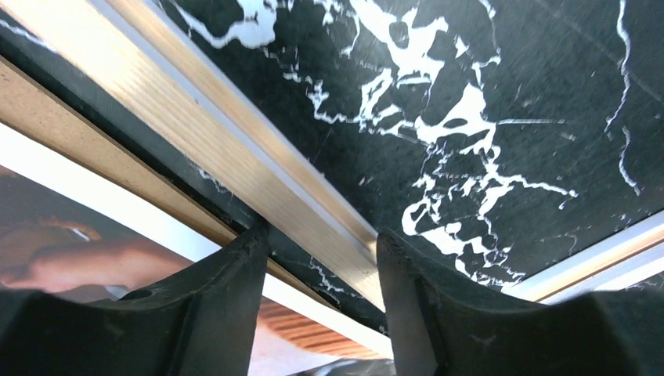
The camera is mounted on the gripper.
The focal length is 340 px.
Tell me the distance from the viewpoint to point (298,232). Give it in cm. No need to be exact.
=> 15 centimeters
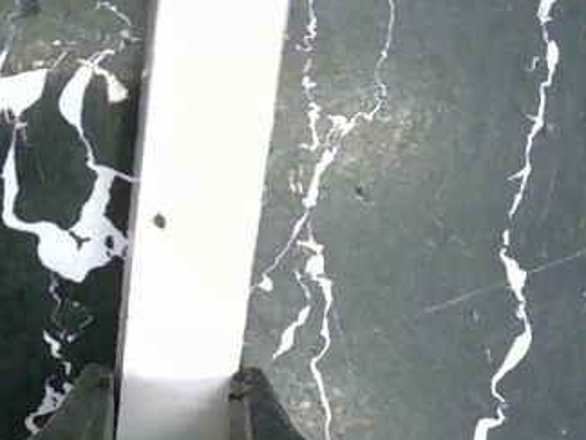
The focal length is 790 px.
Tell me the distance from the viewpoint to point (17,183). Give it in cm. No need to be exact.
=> 14 centimeters
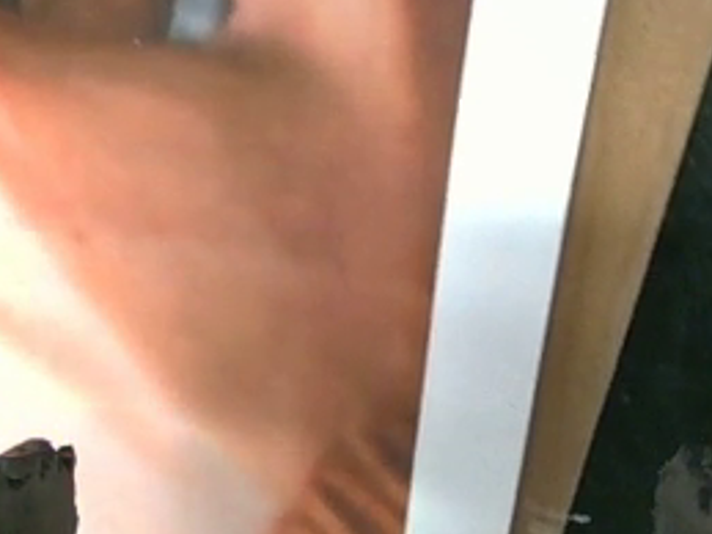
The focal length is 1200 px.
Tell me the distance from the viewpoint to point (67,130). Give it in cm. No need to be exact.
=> 18 centimeters
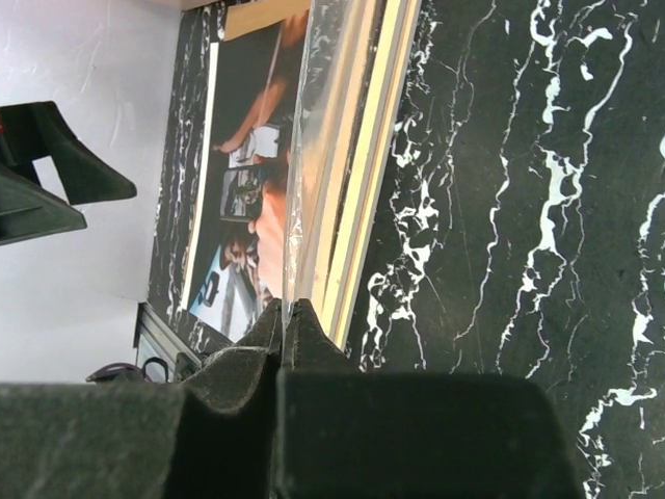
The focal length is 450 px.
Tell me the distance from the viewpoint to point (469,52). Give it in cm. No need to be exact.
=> 34 centimeters
